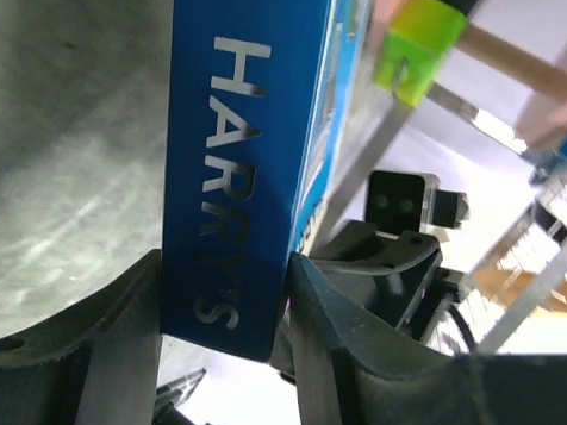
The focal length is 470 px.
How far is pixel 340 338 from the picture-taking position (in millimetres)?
82

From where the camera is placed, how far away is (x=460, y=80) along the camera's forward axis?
891 mm

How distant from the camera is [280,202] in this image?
0.387 ft

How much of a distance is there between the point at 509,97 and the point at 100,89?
33.75 inches

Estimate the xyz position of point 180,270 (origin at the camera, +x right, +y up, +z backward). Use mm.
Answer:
(-29, -16, -127)

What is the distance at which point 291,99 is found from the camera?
10.7 cm

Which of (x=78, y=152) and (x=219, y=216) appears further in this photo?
(x=78, y=152)

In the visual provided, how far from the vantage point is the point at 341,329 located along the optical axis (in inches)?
3.41

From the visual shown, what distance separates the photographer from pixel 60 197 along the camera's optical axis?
182 mm

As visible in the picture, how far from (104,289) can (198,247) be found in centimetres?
2.9

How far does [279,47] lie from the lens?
0.103m

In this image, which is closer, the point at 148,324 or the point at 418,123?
the point at 148,324

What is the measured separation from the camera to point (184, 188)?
0.120m

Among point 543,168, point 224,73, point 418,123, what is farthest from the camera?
point 418,123

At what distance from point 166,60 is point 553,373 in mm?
188

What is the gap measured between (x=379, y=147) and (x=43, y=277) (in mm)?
576

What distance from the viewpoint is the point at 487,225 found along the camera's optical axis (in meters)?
1.038

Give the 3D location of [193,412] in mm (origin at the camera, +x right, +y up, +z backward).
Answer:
(-191, -423, -976)

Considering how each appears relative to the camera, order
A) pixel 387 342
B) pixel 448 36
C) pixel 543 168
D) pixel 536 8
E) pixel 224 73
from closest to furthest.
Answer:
pixel 387 342
pixel 224 73
pixel 448 36
pixel 543 168
pixel 536 8

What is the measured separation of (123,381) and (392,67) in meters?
0.415

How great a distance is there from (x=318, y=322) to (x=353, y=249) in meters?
0.175

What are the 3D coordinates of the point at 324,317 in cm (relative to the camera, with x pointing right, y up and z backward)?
(0.8, -2.0, -9.2)

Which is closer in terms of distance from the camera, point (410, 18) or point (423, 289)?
point (423, 289)
